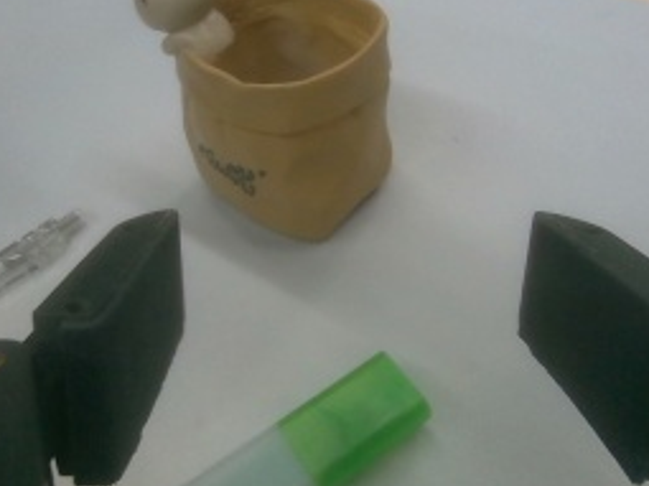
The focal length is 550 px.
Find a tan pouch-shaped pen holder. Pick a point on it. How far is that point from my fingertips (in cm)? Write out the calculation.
Where the fingertips would meet: pixel (345, 251), depth ≈ 11.2 cm
Tan pouch-shaped pen holder: pixel (293, 115), depth ≈ 17.4 cm
Ahead = object depth - fingertip depth = 17.4 - 11.2 = 6.2 cm
Right of the fingertips ≈ -1.1 cm
Down from the fingertips ≈ -3.8 cm
Distance = √(ahead² + right² + down²) = √(6.2² + (-1.1)² + (-3.8)²) = 7.4 cm
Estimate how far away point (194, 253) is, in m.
0.23
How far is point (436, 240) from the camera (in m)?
0.22
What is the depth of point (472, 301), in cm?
19.7
